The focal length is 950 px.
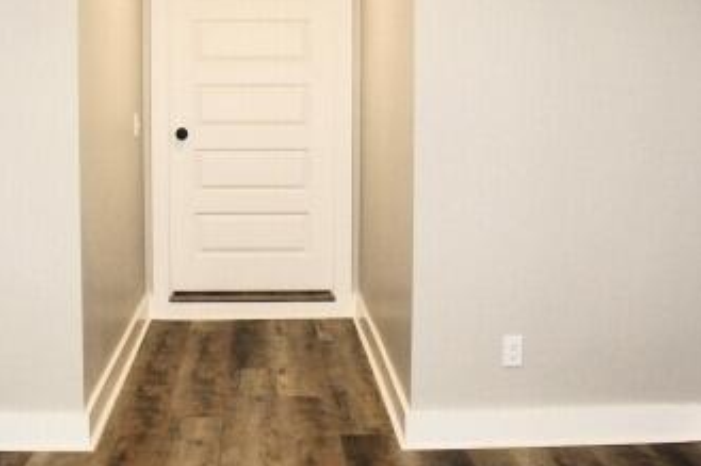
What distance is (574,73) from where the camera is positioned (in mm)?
3428

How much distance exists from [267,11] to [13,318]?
247cm

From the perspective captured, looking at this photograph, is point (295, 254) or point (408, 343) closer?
point (408, 343)

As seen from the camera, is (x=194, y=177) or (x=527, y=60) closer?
(x=527, y=60)

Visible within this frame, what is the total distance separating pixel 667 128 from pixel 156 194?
2.82 m

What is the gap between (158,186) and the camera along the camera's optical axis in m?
5.21

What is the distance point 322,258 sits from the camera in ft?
17.8

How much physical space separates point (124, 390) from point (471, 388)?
4.97 feet

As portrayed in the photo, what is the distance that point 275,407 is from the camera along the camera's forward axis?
3.90m

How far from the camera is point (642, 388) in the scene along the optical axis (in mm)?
3633

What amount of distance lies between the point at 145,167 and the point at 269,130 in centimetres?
72

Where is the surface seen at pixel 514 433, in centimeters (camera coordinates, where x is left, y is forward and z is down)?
(-59, 357, 73)

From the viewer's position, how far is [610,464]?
342 cm

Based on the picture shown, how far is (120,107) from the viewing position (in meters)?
4.30

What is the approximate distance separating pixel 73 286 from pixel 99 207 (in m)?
0.46

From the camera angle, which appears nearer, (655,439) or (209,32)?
(655,439)

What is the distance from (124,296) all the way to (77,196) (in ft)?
3.93

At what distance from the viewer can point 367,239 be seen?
4.93m

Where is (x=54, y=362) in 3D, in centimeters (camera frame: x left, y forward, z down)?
(108, 340, 47)

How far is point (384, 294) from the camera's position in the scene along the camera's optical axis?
169 inches

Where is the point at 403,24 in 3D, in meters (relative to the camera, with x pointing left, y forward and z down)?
(-0.20, 3.61, -0.80)
